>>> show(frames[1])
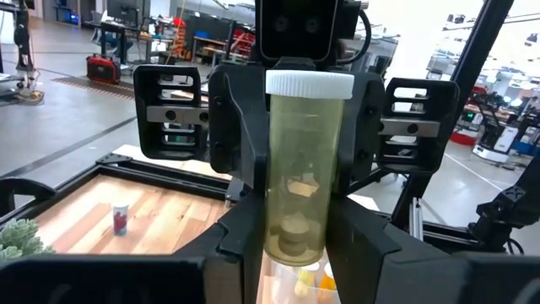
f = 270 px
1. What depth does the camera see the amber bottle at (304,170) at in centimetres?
8.5
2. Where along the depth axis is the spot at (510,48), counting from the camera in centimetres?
454.6
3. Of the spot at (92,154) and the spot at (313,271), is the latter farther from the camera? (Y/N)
N
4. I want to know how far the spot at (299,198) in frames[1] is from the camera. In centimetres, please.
8.7
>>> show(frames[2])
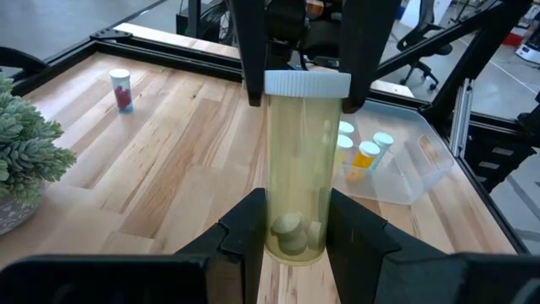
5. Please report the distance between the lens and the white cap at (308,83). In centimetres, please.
7.6
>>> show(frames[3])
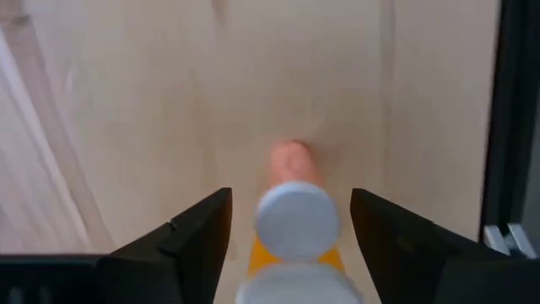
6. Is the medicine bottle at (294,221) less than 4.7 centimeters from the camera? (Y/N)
N
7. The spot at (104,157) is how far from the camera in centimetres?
15.3
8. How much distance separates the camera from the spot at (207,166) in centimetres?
15.4
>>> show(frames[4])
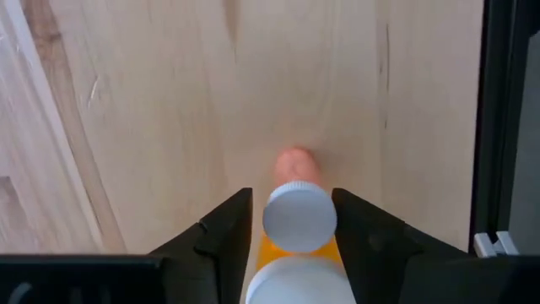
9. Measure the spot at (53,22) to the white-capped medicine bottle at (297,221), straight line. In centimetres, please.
16.2
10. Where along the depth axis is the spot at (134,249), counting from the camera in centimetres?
18.2
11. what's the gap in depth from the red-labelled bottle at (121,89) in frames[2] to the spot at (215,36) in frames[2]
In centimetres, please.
165.3
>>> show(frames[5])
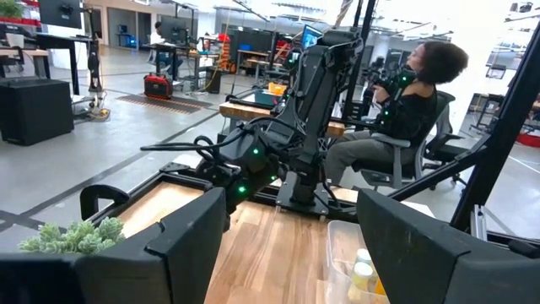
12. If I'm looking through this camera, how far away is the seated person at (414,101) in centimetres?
166.8
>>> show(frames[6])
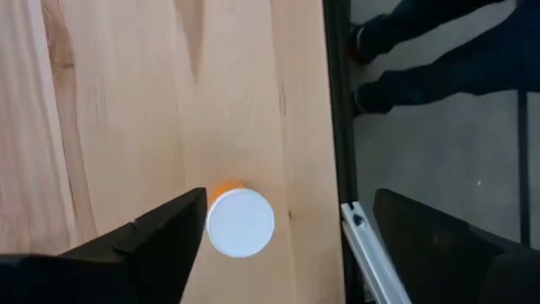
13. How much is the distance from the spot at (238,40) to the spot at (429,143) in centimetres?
127.4
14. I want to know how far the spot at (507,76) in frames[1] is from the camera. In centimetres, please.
462.6
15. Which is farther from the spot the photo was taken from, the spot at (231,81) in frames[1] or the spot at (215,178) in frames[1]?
spot at (215,178) in frames[1]
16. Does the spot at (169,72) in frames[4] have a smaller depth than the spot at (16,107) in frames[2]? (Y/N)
Y
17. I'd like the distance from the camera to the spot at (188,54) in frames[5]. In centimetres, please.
489.4
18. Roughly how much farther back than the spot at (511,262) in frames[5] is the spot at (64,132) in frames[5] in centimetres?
294.3
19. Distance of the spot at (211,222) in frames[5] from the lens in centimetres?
8.6
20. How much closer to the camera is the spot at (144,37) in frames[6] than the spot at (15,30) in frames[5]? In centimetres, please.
275.2
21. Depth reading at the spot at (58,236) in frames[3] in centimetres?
17.1
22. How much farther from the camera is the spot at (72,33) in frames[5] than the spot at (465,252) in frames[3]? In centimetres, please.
347.6
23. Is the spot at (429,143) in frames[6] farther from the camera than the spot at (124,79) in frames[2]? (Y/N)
Y
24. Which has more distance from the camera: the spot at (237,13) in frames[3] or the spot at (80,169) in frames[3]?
spot at (80,169) in frames[3]
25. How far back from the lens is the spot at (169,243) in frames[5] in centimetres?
6.2
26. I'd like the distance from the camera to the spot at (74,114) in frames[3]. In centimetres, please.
14.5
